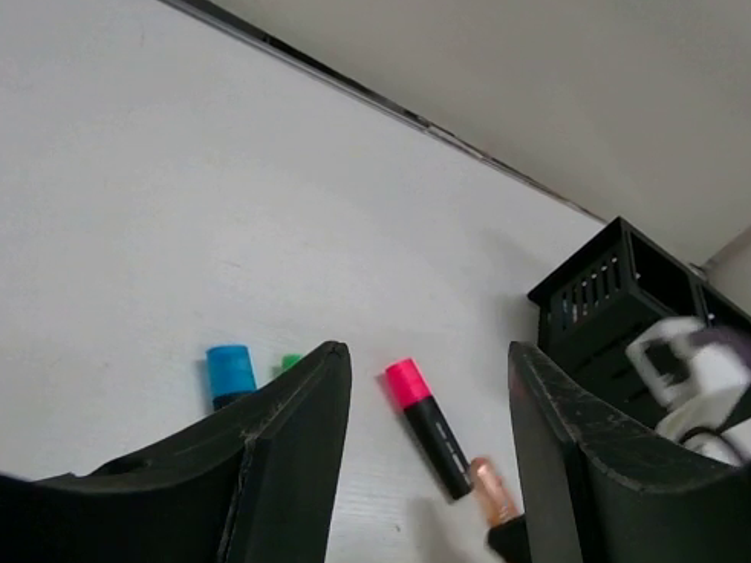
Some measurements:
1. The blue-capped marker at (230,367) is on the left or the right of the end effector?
Left
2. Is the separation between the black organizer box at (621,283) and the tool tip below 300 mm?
No
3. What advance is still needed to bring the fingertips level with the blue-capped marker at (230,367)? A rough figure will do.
10 cm
